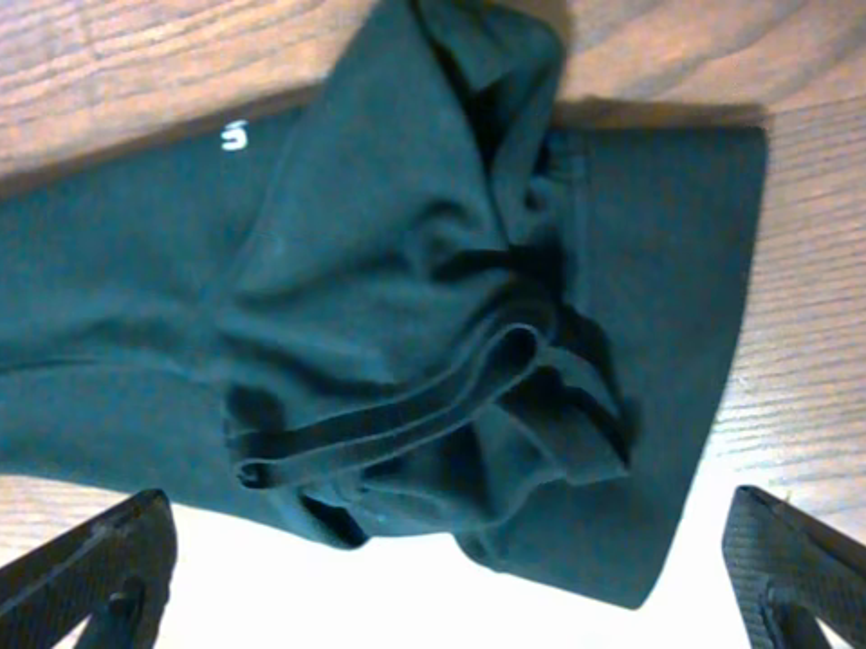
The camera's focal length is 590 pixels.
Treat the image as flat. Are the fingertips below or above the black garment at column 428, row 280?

Below

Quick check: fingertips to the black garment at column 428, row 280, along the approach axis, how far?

14.8 cm

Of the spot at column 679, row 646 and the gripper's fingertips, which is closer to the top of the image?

The gripper's fingertips

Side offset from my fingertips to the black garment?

Left: 0.8 cm

